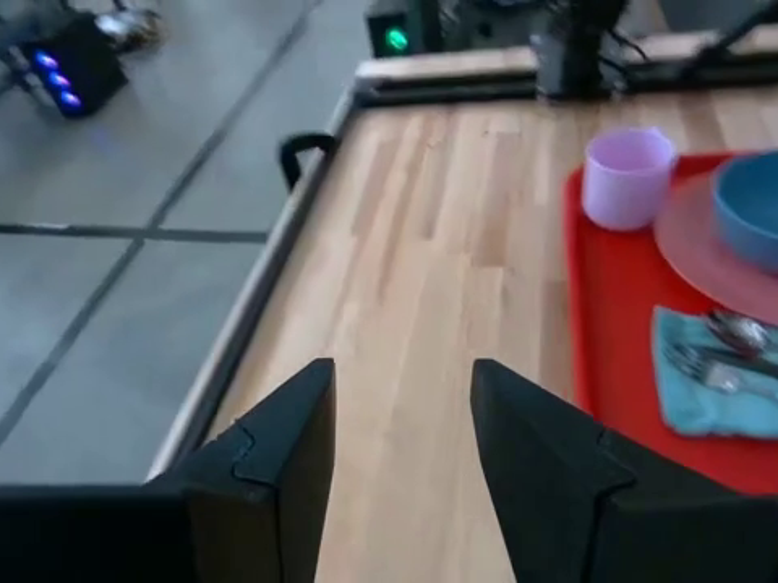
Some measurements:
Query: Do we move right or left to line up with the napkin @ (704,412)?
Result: The answer is right.
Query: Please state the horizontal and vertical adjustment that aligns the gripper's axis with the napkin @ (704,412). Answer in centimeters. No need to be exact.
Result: Shift 28 centimeters right and 19 centimeters down.
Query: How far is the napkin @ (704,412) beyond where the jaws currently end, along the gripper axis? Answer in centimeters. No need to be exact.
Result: Estimated 29 centimeters.
